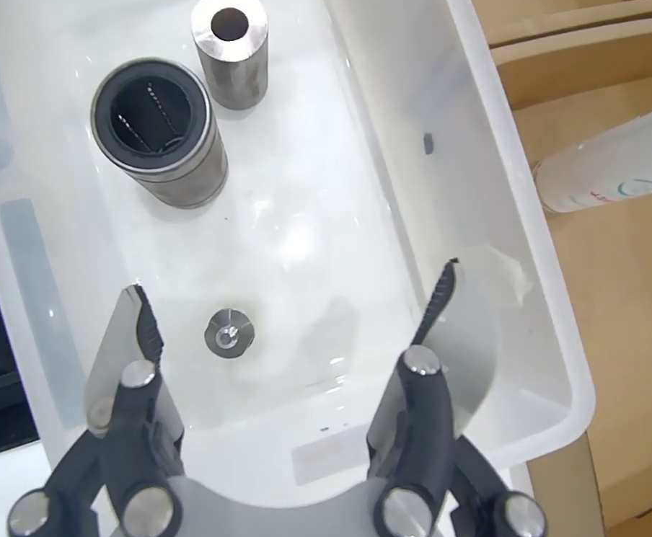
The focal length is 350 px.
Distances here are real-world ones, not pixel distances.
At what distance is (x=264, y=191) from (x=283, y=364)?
110mm

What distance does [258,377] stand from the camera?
0.21 metres

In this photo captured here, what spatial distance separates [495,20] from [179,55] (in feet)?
0.70

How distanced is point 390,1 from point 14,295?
0.20m

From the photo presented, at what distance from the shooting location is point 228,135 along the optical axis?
0.698 ft

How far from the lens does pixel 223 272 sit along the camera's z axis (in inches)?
8.30

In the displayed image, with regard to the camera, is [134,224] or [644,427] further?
[644,427]

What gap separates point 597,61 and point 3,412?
0.78 m

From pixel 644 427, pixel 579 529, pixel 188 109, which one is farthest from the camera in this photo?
pixel 644 427

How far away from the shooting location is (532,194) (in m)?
0.13

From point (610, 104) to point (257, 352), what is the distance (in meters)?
0.30

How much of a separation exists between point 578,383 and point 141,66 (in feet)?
0.72

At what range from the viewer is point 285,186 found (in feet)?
0.71

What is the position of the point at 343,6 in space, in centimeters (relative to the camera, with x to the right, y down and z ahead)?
(1.1, -16.4, 21.6)

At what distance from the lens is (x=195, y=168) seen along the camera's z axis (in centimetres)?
15.2

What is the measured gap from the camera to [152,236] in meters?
0.20

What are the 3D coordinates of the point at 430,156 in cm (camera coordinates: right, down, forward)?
(5.1, -5.5, 17.6)

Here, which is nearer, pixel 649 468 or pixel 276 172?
pixel 276 172

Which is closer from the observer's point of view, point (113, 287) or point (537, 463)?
point (113, 287)

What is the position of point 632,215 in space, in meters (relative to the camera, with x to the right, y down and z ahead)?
(0.216, -0.037, 0.250)

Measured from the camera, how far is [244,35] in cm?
17.0

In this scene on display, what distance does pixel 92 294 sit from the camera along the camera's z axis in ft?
0.63

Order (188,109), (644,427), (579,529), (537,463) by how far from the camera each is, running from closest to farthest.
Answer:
(188,109)
(579,529)
(537,463)
(644,427)
